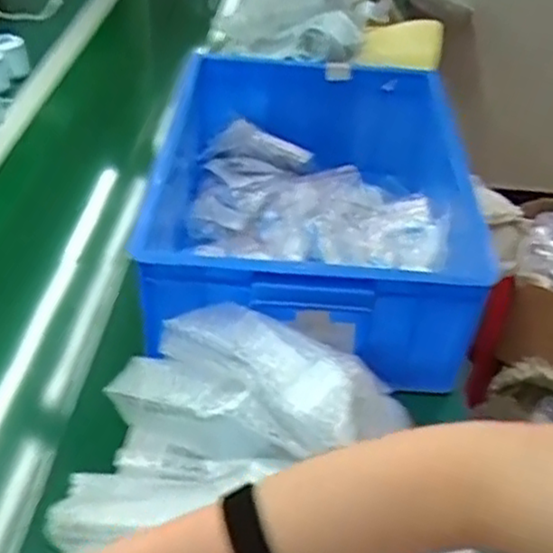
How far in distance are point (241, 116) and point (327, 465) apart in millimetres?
736

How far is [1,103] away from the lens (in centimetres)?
117.2

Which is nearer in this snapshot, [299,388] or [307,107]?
[299,388]

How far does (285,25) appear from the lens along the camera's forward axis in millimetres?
1131

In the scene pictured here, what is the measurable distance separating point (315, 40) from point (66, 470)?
693 millimetres

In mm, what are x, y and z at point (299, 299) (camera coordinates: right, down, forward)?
(22, 22, 674)

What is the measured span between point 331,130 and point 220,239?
0.237m

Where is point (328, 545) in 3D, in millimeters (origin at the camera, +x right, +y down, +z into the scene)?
(27, 139, 366)

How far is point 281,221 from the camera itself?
892mm

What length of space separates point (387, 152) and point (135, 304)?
1.541ft

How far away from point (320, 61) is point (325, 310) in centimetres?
44.0

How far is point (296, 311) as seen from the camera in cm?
68.5

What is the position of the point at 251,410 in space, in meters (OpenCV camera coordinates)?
(-0.020, 0.107, 0.571)

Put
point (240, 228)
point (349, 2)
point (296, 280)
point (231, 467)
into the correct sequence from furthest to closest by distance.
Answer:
point (349, 2) → point (240, 228) → point (296, 280) → point (231, 467)

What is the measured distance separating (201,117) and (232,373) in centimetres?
51.1

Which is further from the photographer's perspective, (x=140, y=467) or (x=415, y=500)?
(x=140, y=467)

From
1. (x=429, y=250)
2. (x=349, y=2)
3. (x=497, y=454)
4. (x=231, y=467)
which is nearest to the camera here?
(x=497, y=454)

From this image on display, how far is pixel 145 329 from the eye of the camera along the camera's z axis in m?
0.695

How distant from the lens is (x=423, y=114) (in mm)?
951

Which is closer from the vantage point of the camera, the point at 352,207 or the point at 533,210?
the point at 352,207

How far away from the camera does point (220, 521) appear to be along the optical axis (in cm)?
37.6

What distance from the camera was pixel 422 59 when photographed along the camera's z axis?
1378 millimetres

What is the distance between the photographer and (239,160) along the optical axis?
3.241 ft
